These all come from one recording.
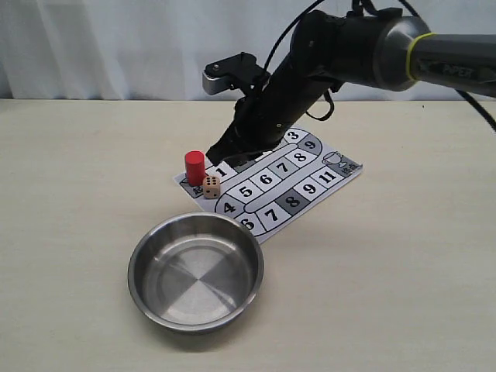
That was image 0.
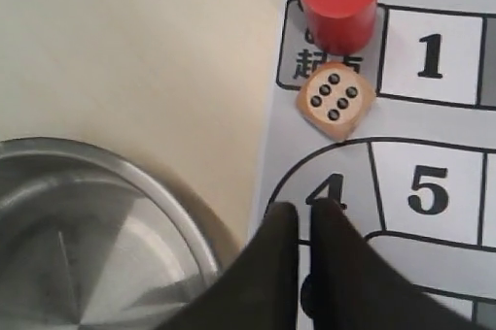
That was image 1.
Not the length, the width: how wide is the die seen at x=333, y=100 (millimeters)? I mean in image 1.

29 mm

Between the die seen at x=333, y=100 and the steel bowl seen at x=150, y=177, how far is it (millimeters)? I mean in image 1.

87 mm

